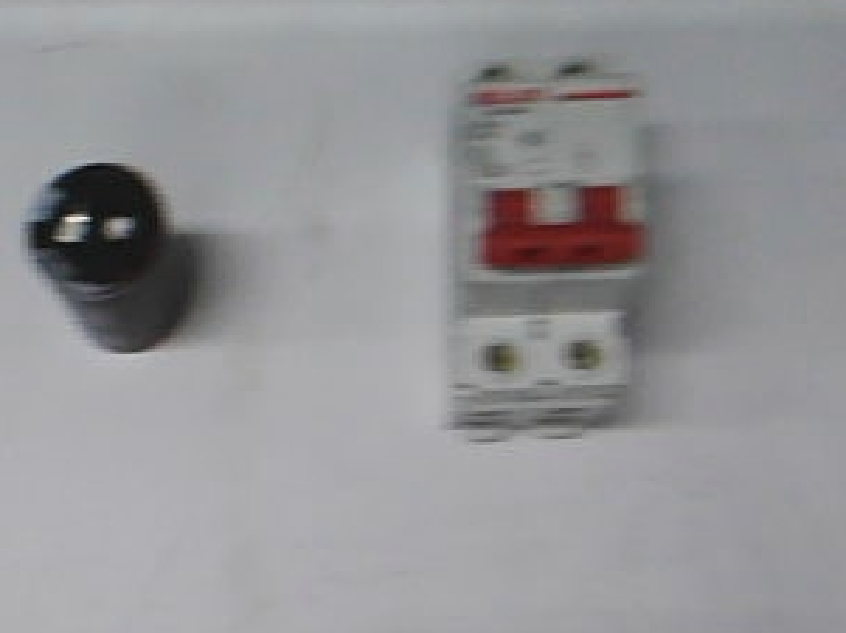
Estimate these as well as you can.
1. Would you mind estimating how wide the dark cylinder seen at x=105, y=246 is? Answer in cm. A rough figure will do. Spell it out.
three centimetres
